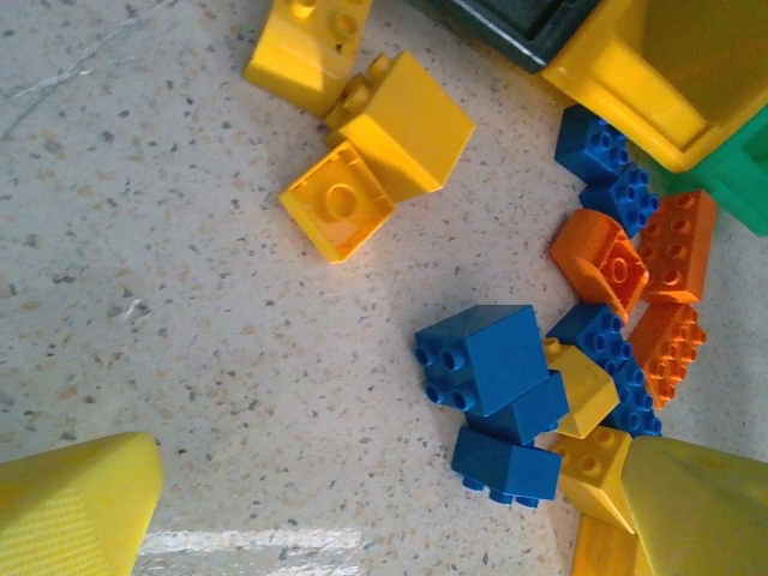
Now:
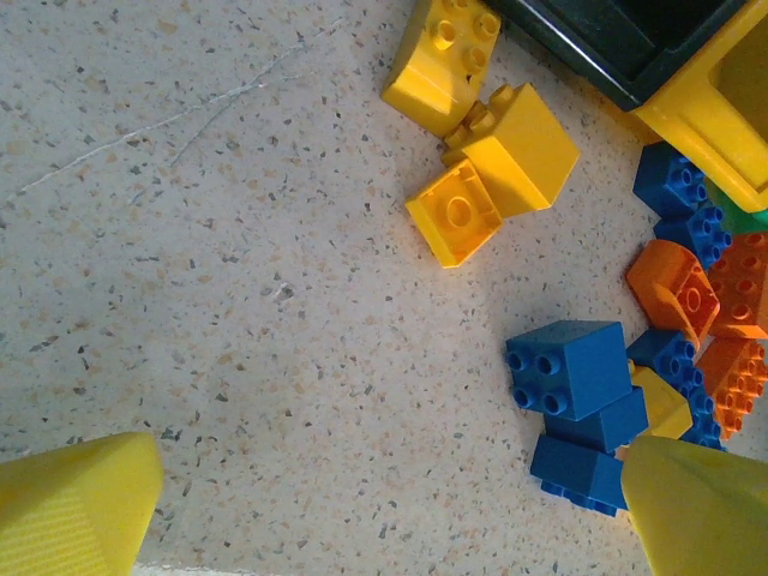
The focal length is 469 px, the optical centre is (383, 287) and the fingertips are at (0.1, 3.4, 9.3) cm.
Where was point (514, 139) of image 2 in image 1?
[392, 115]
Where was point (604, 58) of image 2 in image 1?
[499, 16]
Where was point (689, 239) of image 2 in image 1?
[613, 206]
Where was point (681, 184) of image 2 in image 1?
[600, 148]
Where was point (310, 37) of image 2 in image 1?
[145, 11]
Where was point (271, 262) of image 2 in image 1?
[118, 277]
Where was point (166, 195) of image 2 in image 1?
out of view
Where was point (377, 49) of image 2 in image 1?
[234, 21]
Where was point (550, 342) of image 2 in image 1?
[453, 335]
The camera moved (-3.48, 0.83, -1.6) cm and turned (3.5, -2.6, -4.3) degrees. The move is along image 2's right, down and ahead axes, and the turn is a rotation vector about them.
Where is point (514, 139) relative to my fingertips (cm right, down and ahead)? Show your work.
In image 1: (392, 115)
Lens distortion: small
Without the rotation = (392, 115) rotated by (-3.5, 2.6, 4.3) degrees = (425, 148)
Parallax in x = 425 − 514 = -89 px
Pixels from centre = 425 − 383 = 42 px
Depth = (focal length × move right − pixels from centre × move ahead) ÷ parallax = (469 × (-3.48) − 42 × (-1.6)) ÷ (-89) = (-1632.12 − (-67.2)) ÷ (-89) = -1564.92 ÷ (-89) = 17.6 cm
Right of the camera = (x − centre x) × depth ÷ focal length = (514 − 383) × 17.6 ÷ 469 = 4.9 cm
Down from the camera = (y − centre y) × depth ÷ focal length = (139 − 287) × 17.6 ÷ 469 = -5.6 cm
Offset = (right, down, depth) − fingertips = (4.9, -5.6, 17.6) − (0.1, 3.4, 9.3) = (4.8, -9.0, 8.3) cm
Would the fingertips close on that exact spot? no
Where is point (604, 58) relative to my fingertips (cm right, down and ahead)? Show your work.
In image 1: (499, 16)
Lens distortion: small
Without the rotation = (499, 16) rotated by (-3.5, 2.6, 4.3) degrees = (536, 60)
Parallax in x = 536 − 604 = -68 px
Pixels from centre = 536 − 383 = 153 px
Depth = (focal length × move right − pixels from centre × move ahead) ÷ parallax = (469 × (-3.48) − 153 × (-1.6)) ÷ (-68) = (-1632.12 − (-244.8)) ÷ (-68) = -1387.32 ÷ (-68) = 20.4 cm
Right of the camera ≈ 9.7 cm
Down from the camera ≈ -10.1 cm
Offset = (right, down, depth) − fingertips = (9.7, -10.1, 20.4) − (0.1, 3.4, 9.3) = (9.6, -13.5, 11.1) cm
Would the fingertips close on that exact spot? no
